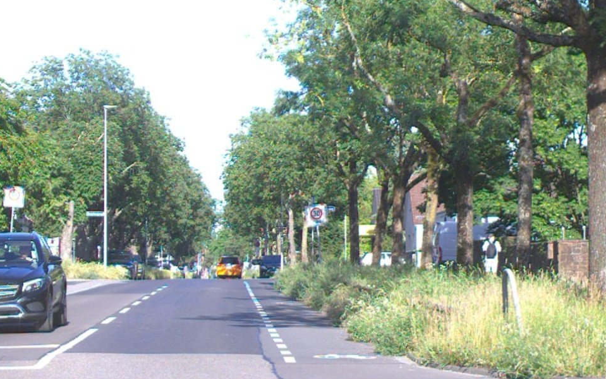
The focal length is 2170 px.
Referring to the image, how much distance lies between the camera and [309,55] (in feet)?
206

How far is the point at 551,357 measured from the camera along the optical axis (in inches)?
873

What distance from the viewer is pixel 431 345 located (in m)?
27.2

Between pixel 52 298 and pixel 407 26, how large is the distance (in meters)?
14.5

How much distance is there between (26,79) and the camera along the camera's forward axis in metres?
72.5

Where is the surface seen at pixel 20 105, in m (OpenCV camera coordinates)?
(-9.10, -2.71, 69.68)

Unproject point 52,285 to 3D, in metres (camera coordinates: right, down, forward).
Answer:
(-3.95, 1.50, 34.05)

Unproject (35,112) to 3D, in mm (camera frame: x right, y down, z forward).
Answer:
(-8876, -2557, 71592)

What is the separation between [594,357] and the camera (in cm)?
2187

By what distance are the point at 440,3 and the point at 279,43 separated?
18.6m

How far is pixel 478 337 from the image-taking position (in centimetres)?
2452

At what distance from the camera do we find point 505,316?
2457 centimetres

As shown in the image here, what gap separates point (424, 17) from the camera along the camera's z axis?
44771 mm

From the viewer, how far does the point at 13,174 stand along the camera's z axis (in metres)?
70.6
